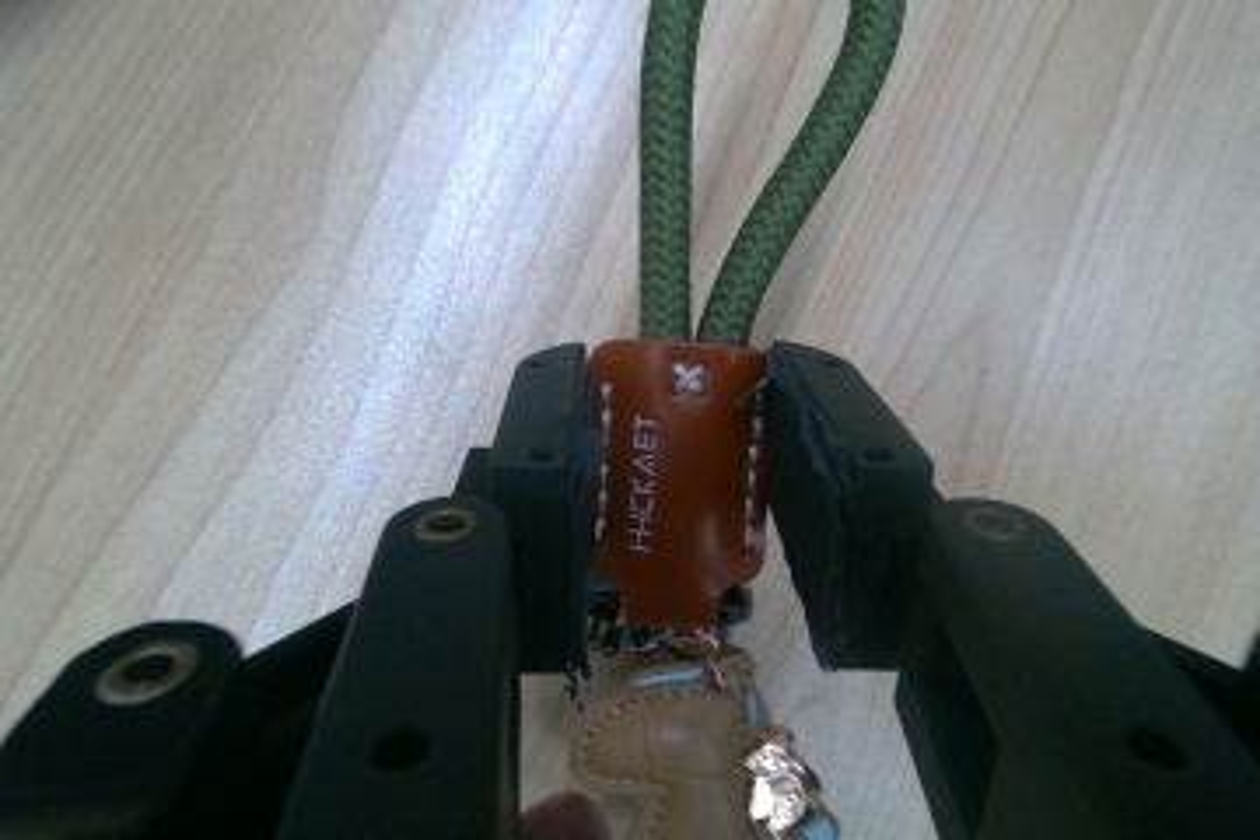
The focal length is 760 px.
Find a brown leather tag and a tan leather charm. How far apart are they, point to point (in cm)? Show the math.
Brown leather tag: pixel (677, 397), depth ≈ 9.5 cm
Tan leather charm: pixel (670, 733), depth ≈ 9.3 cm
Offset across the image ≈ 4.1 cm
Depth offset = 9.5 − 9.3 = 0.2 cm
Straight-line distance = √(offset across the image² + depth offset²) = √(4.1² + 0.2²) = 4.1 cm
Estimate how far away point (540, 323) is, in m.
0.145
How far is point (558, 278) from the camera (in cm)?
14.5
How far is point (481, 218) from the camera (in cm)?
14.5
